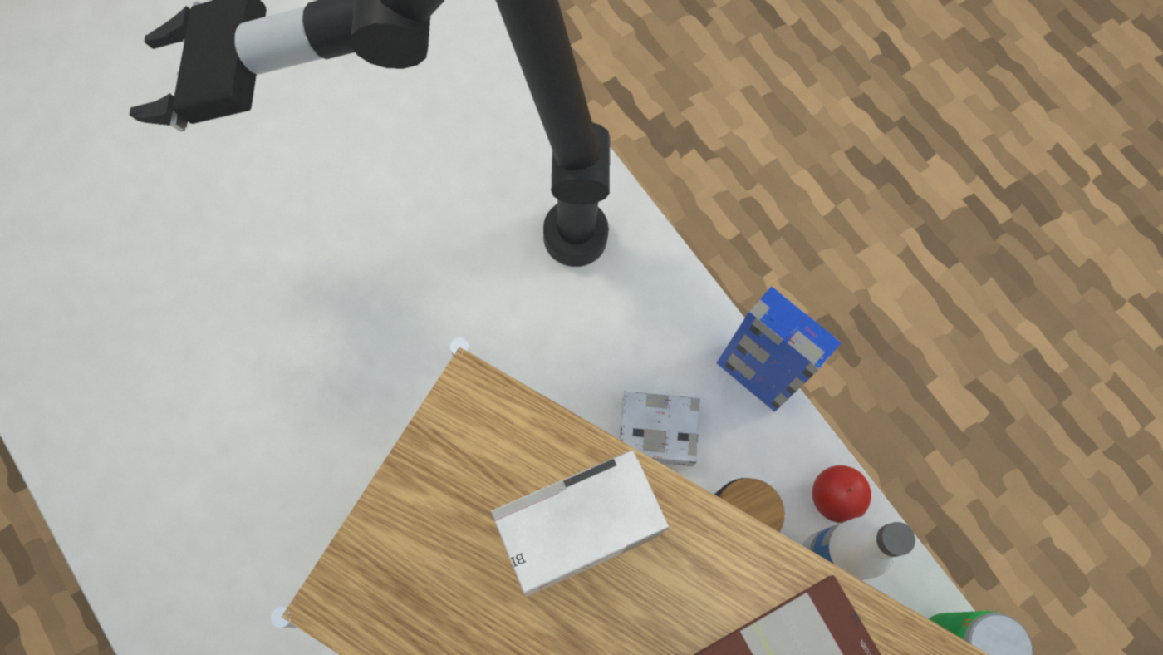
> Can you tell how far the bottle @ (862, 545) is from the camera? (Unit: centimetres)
89.5 cm
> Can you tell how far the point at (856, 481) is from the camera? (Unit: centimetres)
103.4 cm
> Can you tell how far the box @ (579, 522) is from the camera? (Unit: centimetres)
64.4 cm
